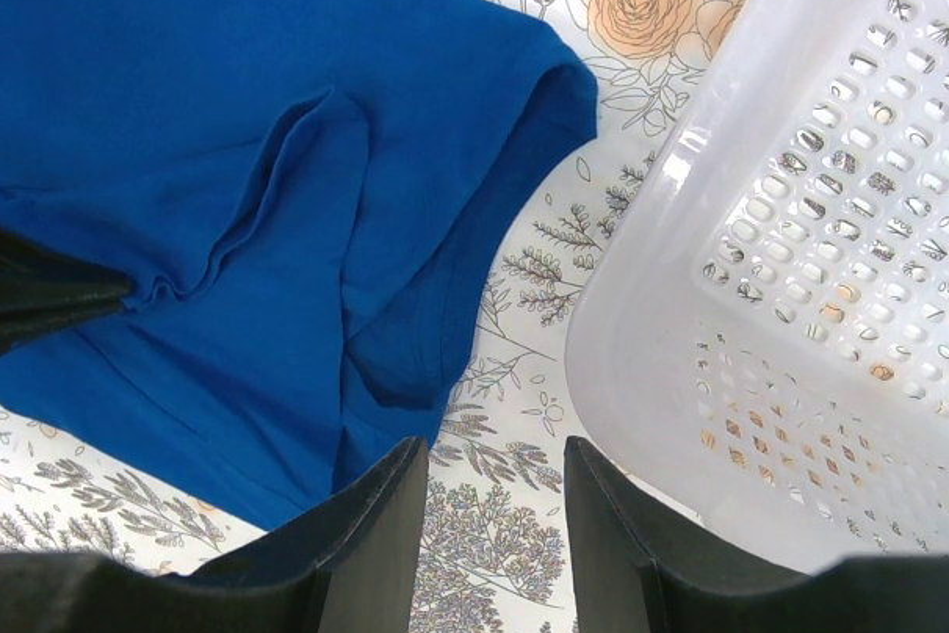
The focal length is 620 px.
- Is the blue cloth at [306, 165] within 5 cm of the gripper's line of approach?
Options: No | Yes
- No
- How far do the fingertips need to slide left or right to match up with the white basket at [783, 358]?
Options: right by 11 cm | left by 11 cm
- right by 11 cm
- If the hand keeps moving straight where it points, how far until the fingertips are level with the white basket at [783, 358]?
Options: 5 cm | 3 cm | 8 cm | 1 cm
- 8 cm
